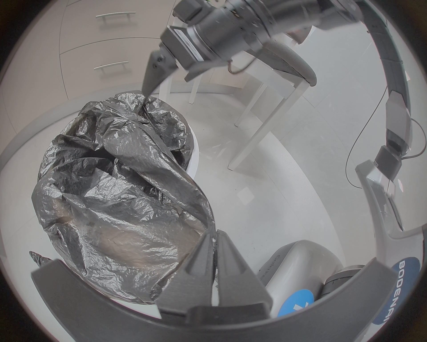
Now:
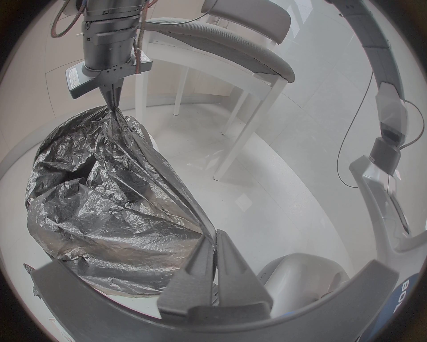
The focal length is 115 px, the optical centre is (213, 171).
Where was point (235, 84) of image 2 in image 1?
[263, 81]
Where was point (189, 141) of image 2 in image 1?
[205, 130]
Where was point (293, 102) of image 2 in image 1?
[307, 101]
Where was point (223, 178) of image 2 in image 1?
[236, 168]
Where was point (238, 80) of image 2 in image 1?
[266, 78]
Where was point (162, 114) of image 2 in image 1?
[177, 102]
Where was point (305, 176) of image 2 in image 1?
[311, 174]
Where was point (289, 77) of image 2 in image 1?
[312, 82]
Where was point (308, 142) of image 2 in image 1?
[317, 141]
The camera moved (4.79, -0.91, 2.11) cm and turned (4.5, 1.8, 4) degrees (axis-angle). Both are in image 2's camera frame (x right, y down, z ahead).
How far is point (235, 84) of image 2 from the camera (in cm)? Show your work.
Same point in image 1: (263, 81)
Lens distortion: too large to triangulate
Estimated depth ≈ 22.1 cm
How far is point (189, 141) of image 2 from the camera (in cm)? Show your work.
Same point in image 1: (205, 130)
Lens distortion: small
Without the rotation = (205, 130) rotated by (-4.5, -1.8, -4) degrees = (199, 141)
Disparity in x = 199 - 189 = 10 px
Pixels from centre = 199 - 213 = -14 px
Depth = (focal length * move right - pixels from centre * move ahead) / disparity = (115 * 4.79 - (-14) * 2.11) / 10 = (550.85 - (-29.54)) / 10 = 580.39 / 10 = 58.0 cm
